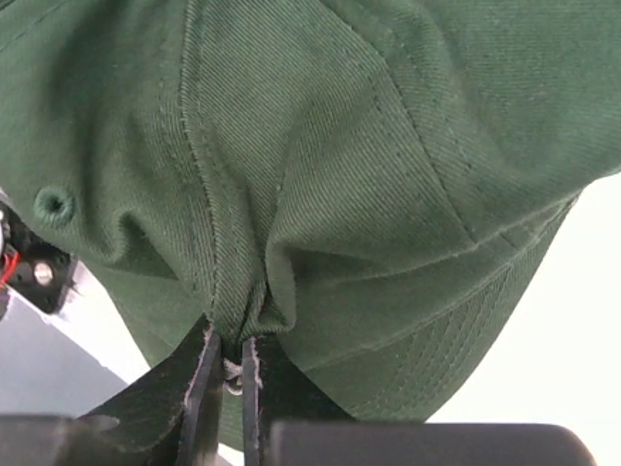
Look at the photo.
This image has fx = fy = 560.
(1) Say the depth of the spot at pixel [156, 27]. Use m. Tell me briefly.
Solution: Around 0.127 metres.
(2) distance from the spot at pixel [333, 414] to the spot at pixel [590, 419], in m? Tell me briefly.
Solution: The distance is about 0.302 metres.
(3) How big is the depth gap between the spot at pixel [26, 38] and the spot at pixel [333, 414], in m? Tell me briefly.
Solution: The spot at pixel [26, 38] is farther by 0.034 metres.
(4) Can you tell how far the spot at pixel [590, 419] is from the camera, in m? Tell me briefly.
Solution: 0.327 metres, roughly.
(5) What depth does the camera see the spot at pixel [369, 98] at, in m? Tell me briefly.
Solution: The camera is 0.124 metres from the spot at pixel [369, 98].
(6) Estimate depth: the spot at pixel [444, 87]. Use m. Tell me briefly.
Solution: About 0.120 metres.
